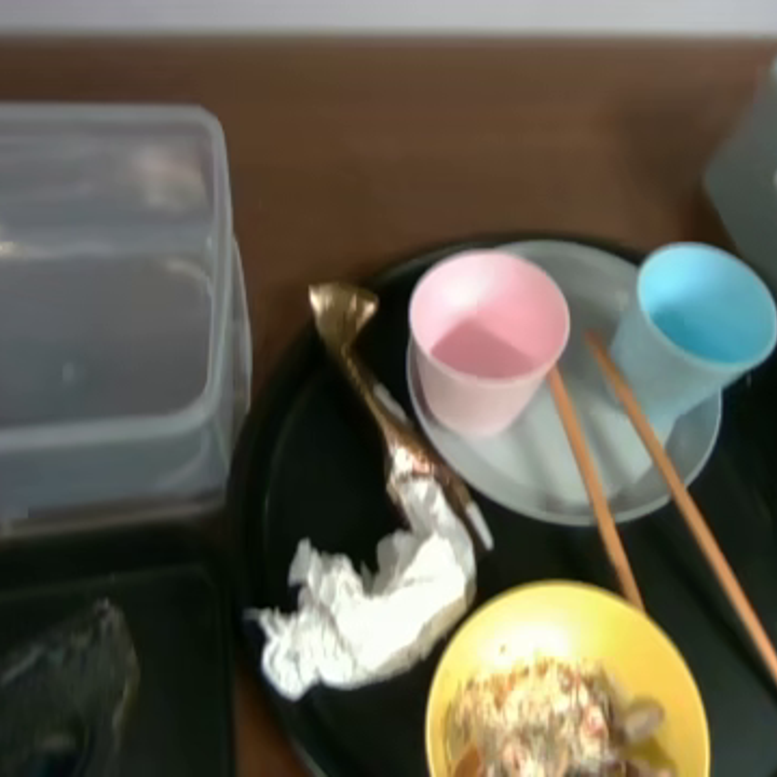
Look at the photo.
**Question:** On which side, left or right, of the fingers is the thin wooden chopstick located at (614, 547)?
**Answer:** right

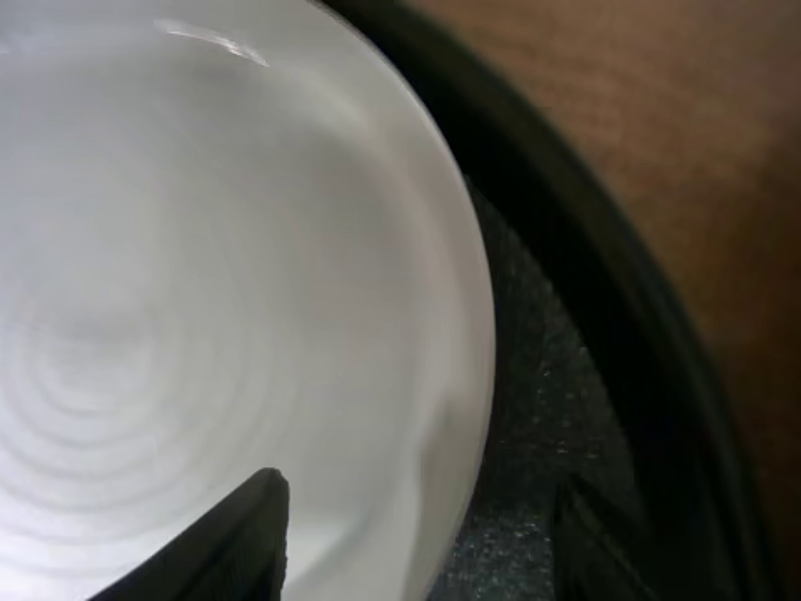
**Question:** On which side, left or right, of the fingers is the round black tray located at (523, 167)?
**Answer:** right

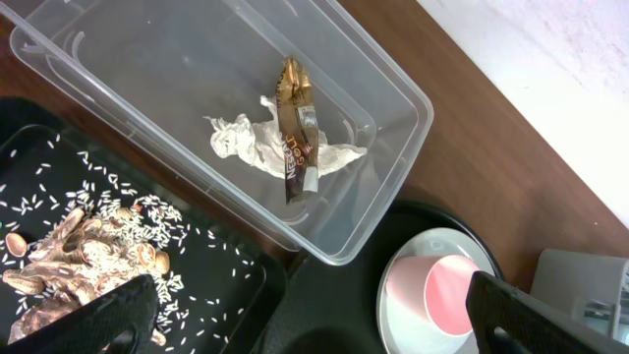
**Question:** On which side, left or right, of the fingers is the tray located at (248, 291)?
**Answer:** left

